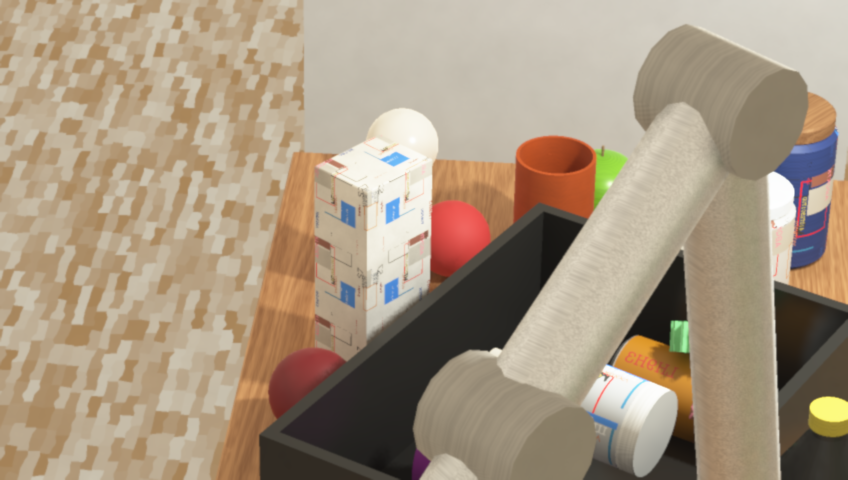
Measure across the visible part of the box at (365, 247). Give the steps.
Physical span ≈ 9.3 cm
Opposite edges: (315, 247), (429, 247)
Span in pixels = 429 − 315 = 114 px
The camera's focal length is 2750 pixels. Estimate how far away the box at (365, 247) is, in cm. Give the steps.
Depth = focal length × physical span ÷ span in pixels = 2750 × 9.3 ÷ 114 = 224.3 cm
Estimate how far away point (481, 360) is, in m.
1.49
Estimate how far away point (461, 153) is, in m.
2.79
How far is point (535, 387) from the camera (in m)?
1.47
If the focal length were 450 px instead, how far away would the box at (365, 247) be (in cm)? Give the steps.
Depth = focal length × physical span ÷ span in pixels = 450 × 9.3 ÷ 114 = 36.7 cm
